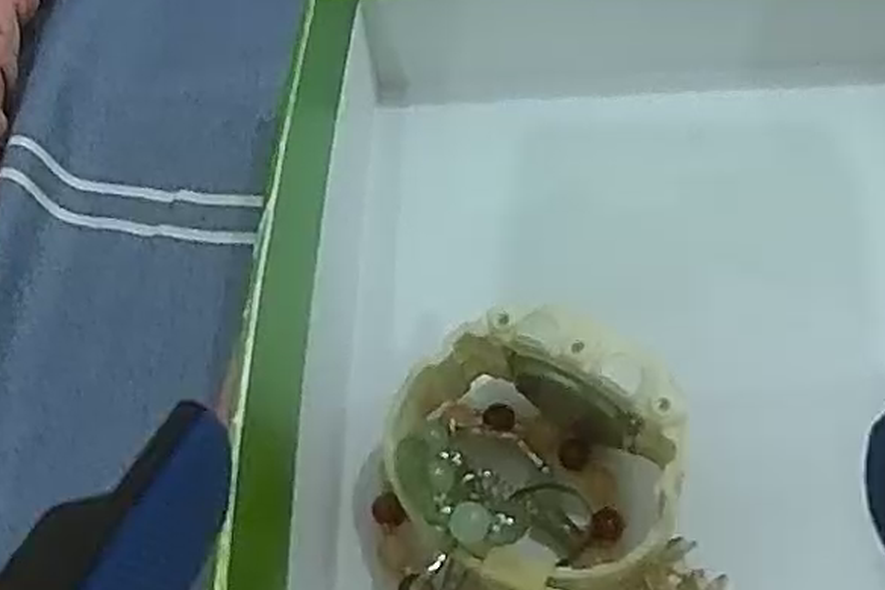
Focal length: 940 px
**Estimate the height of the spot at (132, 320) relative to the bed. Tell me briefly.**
Relative to the bed, the height of the spot at (132, 320) is 0.0 cm.

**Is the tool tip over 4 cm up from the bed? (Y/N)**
Y.

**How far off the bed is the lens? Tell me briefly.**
The lens's height over the bed is 20.5 cm.

